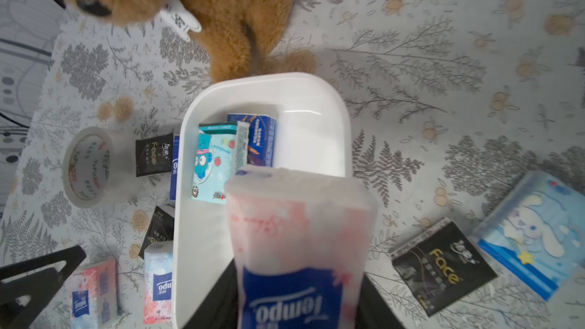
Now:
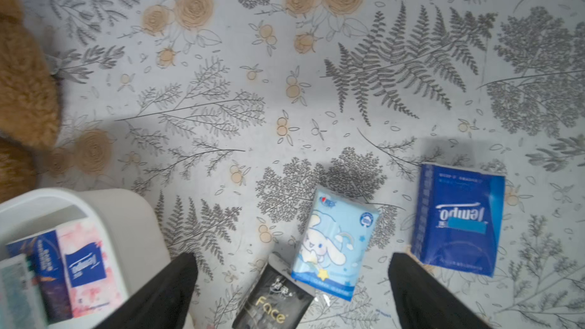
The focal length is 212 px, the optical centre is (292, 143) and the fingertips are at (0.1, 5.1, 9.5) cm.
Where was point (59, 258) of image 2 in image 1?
[266, 139]
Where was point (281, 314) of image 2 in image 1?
[455, 275]
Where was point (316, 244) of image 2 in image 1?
[528, 225]
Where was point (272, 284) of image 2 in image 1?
[453, 243]
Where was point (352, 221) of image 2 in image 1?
out of view
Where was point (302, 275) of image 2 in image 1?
[496, 248]
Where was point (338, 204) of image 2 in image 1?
[575, 195]
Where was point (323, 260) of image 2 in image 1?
[533, 244]
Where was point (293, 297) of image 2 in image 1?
[475, 266]
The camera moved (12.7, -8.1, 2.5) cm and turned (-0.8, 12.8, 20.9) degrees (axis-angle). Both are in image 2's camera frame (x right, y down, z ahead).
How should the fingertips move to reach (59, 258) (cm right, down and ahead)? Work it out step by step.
In image 1: (266, 139)
Lens distortion: small
With the camera's turn undone = (266, 139) rotated by (0.8, -12.8, -20.9) degrees = (217, 155)
Disparity in x = 217 − 59 = 158 px
Pixels from centre = 217 − 292 = -75 px
Depth = (focal length × move right − pixels from centre × move ahead) / disparity = (212 × 12.7 − (-75) × 2.5) / 158 = (2692.4 − (-187.5)) / 158 = 2879.9 / 158 = 18.2 cm
Right of the camera ≈ -20.1 cm
Down from the camera ≈ 9.2 cm
From the fingertips = (right, down, depth) − fingertips = (-20.1, 9.2, 18.2) − (0.1, 5.1, 9.5) = (-20.2, 4.1, 8.7) cm
Between the fingers? no
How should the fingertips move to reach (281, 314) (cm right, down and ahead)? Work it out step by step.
In image 1: (455, 275)
Lens distortion: small
With the camera's turn undone = (455, 275) rotated by (0.8, -12.8, -20.9) degrees = (418, 204)
Disparity in x = 418 − 281 = 137 px
Pixels from centre = 418 − 292 = 126 px
Depth = (focal length × move right − pixels from centre × move ahead) / disparity = (212 × 12.7 − 126 × 2.5) / 137 = (2692.4 − 315) / 137 = 2377.4 / 137 = 17.4 cm
Right of the camera ≈ -1.0 cm
Down from the camera ≈ 13.1 cm
From the fingertips = (right, down, depth) − fingertips = (-1.0, 13.1, 17.4) − (0.1, 5.1, 9.5) = (-1.1, 8.0, 7.9) cm
Between the fingers? no
